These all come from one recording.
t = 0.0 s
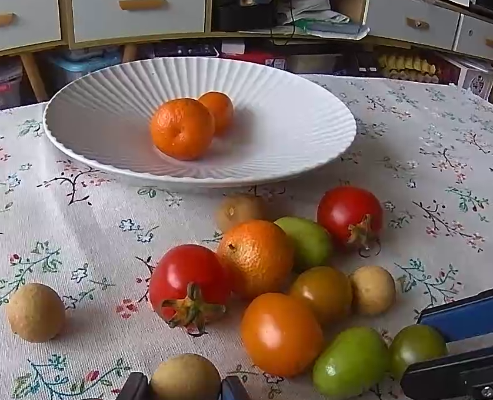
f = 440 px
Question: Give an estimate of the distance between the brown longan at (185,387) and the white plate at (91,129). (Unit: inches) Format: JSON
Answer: {"result_in": 7.8}

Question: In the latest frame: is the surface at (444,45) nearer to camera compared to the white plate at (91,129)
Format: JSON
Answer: {"result": false}

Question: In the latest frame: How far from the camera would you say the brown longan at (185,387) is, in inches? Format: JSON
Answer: {"result_in": 5.2}

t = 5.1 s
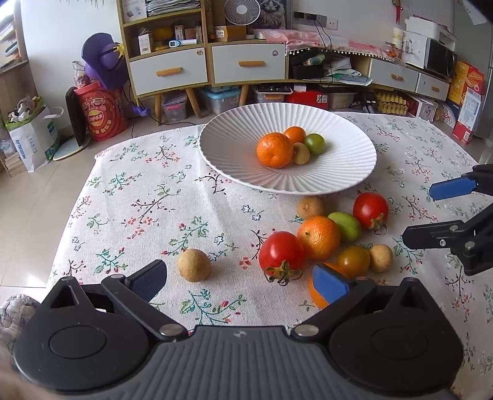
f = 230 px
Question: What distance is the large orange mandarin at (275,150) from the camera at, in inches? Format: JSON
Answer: {"result_in": 9.4}

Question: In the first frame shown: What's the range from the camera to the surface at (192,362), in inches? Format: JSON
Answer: {"result_in": 5.4}

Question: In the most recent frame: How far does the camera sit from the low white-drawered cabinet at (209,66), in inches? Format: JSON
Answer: {"result_in": 35.9}

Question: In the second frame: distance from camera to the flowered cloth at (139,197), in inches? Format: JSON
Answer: {"result_in": 9.9}

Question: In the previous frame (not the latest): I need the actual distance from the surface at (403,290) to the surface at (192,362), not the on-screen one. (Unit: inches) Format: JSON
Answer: {"result_in": 5.2}

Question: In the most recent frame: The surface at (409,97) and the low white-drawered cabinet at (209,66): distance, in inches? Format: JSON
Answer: {"result_in": 55.9}

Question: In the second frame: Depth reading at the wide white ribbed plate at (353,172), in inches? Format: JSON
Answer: {"result_in": 8.3}

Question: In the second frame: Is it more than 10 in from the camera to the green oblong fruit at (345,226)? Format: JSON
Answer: {"result": false}

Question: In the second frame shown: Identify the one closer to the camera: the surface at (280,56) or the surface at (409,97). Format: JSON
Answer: {"result": "surface at (280,56)"}

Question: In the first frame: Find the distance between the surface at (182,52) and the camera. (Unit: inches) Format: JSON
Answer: {"result_in": 47.2}

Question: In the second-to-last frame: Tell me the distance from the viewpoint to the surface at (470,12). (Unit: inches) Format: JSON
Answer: {"result_in": 58.3}

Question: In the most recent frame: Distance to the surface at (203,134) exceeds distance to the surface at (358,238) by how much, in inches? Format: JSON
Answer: {"result_in": 2.4}

